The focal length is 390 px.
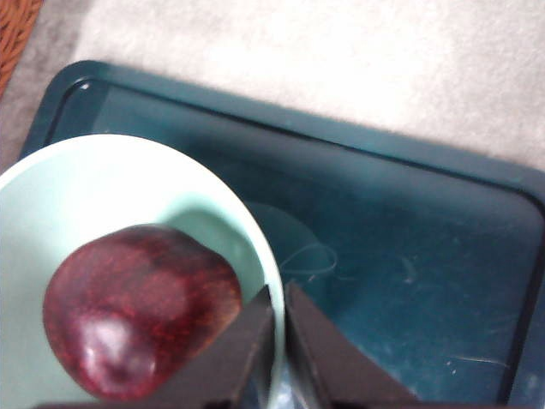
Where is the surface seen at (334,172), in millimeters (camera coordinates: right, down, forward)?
(29, -15, 177)

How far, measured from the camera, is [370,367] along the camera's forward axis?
75 millimetres

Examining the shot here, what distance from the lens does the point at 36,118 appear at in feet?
0.710

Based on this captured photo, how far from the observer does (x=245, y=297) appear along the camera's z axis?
143mm

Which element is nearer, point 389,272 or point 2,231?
point 2,231

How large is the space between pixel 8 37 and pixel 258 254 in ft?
0.686

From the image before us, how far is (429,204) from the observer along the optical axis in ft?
0.543

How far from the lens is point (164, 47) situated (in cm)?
21.2

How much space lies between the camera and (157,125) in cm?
20.2

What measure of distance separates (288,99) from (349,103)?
0.030 metres

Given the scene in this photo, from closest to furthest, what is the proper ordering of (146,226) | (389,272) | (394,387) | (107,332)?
1. (394,387)
2. (107,332)
3. (146,226)
4. (389,272)

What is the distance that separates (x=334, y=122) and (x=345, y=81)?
0.024 meters

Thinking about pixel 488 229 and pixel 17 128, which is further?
pixel 17 128

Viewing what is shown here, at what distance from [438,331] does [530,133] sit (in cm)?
9.3

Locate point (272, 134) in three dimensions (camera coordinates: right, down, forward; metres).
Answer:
(0.000, -0.034, 0.187)

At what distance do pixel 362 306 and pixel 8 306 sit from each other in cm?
14.0

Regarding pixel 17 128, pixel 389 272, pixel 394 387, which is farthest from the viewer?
pixel 17 128

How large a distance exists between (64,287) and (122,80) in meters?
0.125

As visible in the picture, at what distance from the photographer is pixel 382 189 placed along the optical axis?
17.1cm

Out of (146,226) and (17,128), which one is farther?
(17,128)

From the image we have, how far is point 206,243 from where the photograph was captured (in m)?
0.154

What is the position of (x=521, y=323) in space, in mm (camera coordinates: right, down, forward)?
(97, 47, 150)

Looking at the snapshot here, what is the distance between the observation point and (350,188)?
17.4cm
